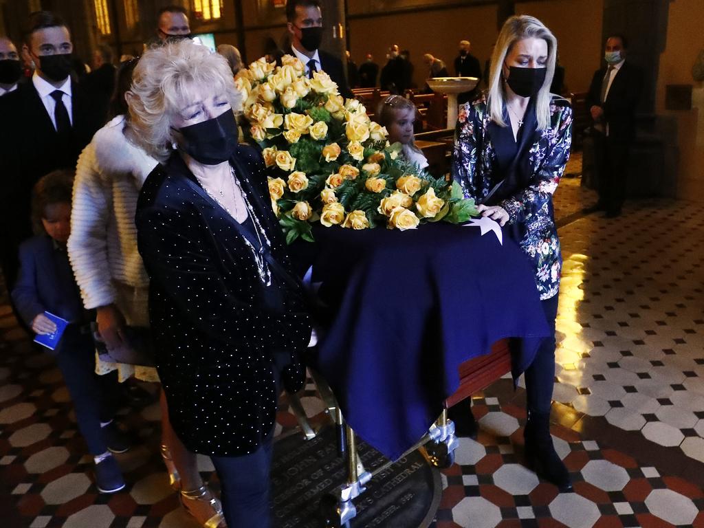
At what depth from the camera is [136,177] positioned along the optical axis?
2117 mm

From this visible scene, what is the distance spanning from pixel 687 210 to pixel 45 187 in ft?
21.7

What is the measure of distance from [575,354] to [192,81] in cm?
309

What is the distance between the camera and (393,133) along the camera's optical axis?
10.4 feet

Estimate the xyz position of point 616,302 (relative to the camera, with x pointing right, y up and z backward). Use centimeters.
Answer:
(195, -28, -462)

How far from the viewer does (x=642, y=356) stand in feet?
12.6

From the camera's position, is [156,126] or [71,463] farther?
[71,463]

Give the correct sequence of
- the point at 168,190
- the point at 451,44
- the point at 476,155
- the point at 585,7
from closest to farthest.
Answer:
the point at 168,190 → the point at 476,155 → the point at 585,7 → the point at 451,44

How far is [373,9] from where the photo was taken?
60.3ft

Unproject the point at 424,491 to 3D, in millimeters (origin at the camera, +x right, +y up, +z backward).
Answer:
(308, -964, -2654)

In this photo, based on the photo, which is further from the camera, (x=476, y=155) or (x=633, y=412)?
(x=633, y=412)

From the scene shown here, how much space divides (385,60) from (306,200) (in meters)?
17.6

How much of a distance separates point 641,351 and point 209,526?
282 centimetres

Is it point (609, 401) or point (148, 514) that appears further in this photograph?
point (609, 401)

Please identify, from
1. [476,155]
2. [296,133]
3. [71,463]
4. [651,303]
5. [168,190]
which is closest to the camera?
[168,190]

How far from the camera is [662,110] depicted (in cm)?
732

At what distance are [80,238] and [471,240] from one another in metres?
1.34

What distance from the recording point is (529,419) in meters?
2.71

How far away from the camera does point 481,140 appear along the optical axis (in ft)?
7.92

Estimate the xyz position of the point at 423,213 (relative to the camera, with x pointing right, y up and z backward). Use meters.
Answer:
(0.22, 0.15, -1.89)

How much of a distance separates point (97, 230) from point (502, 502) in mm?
1927

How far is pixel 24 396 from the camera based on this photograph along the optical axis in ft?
12.2

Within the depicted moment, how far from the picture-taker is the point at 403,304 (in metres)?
1.77
